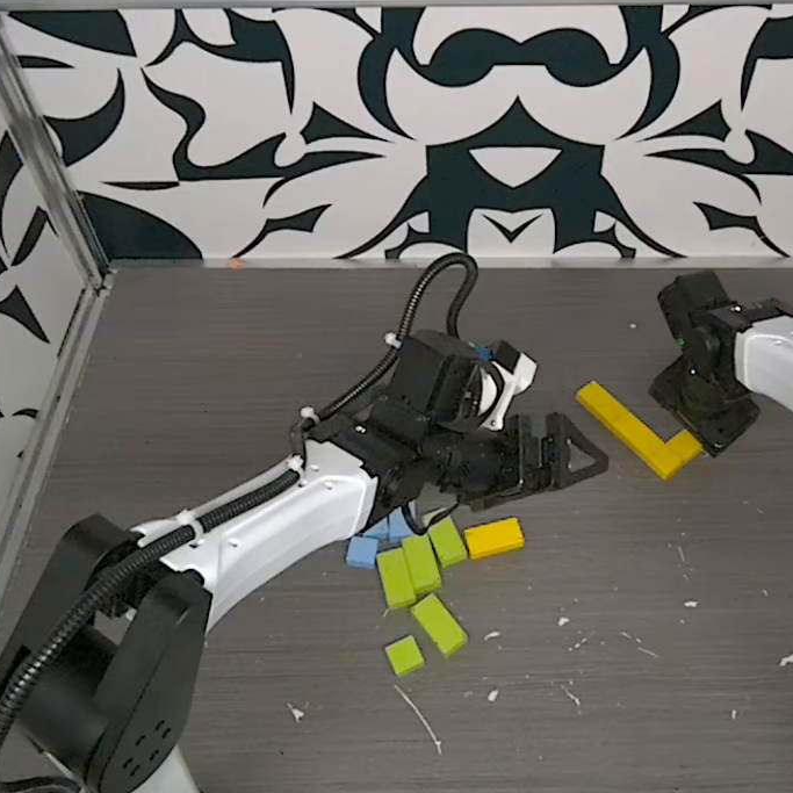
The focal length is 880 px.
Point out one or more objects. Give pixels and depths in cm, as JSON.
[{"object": "yellow block", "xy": [483, 541], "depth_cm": 95.7}, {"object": "green block", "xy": [431, 614], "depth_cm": 90.2}, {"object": "small green cube", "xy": [403, 653], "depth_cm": 88.0}, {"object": "green block upright pair", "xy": [406, 572], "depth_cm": 93.1}]
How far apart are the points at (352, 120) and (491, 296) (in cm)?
30.1
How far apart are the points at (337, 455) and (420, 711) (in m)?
0.36
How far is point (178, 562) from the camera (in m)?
0.49
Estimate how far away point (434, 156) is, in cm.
113.9
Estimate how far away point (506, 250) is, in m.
1.25
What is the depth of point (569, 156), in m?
1.14
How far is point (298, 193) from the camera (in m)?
1.18
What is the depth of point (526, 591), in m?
0.93
